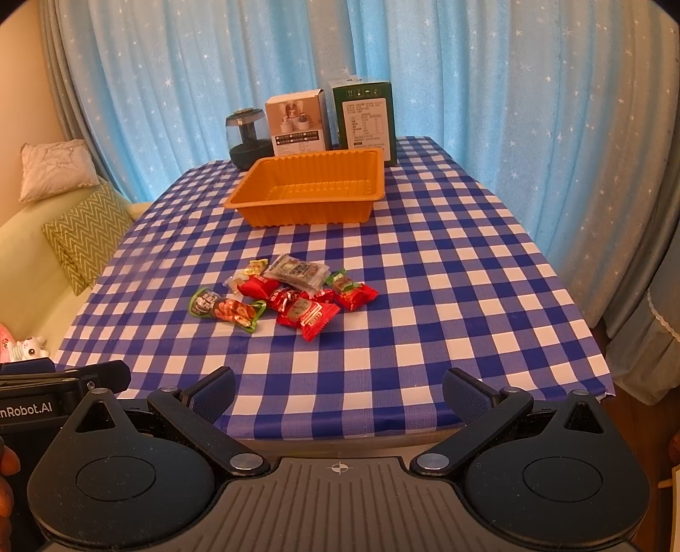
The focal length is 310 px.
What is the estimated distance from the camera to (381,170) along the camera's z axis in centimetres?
53.4

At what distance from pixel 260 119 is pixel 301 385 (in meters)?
0.74

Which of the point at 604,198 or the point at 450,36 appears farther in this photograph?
the point at 604,198

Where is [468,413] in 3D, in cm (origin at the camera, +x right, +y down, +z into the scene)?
(4.6, 4.2, 9.9)

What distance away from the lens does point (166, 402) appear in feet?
0.25

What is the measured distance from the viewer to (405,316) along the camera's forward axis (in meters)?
0.37

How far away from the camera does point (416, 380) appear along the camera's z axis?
0.31 metres

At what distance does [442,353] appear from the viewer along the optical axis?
0.33 m

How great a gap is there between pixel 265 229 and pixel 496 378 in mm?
448

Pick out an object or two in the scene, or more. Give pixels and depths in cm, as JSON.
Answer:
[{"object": "orange tray", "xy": [251, 204], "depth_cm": 50.4}]

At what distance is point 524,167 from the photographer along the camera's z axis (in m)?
0.86

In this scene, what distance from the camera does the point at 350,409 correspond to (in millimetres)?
289

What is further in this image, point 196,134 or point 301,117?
point 196,134

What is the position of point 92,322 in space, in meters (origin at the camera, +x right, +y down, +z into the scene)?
(-0.427, 0.051, 0.434)

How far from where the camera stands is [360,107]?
0.60 m

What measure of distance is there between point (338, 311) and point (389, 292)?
8.4 centimetres

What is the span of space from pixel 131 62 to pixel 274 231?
1.23m

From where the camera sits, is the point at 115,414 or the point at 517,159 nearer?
the point at 115,414
